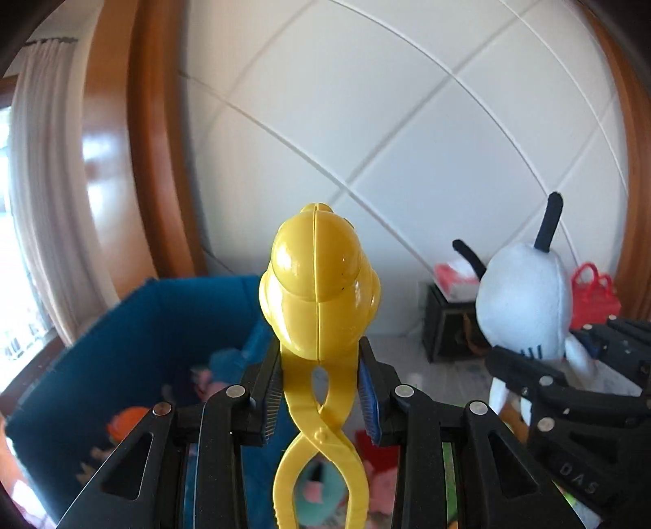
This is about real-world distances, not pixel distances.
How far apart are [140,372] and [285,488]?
1.583 feet

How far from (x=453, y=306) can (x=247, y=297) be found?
0.44 metres

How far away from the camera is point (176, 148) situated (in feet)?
1.65

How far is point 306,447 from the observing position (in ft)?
0.33

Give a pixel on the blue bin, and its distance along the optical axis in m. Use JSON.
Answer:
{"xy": [134, 325], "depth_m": 0.413}

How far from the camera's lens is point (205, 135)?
0.52 m

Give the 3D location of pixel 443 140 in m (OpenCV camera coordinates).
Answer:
(0.273, -0.311, 0.478)

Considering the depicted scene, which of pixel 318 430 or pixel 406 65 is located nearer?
pixel 318 430

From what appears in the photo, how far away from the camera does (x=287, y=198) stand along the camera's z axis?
57.8 centimetres

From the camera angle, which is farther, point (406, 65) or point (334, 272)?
point (406, 65)

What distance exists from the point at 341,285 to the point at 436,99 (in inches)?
23.40

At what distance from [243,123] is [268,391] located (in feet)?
2.01

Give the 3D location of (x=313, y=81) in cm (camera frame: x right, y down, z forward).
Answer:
(-2.8, -44.3, 45.3)

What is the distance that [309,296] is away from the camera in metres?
0.09

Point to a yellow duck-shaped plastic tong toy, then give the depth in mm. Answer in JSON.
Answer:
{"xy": [320, 293], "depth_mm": 86}

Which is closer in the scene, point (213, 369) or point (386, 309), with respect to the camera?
point (213, 369)

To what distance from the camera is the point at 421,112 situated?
1.501ft

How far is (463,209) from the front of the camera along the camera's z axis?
21.21 inches

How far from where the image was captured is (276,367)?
9.5cm
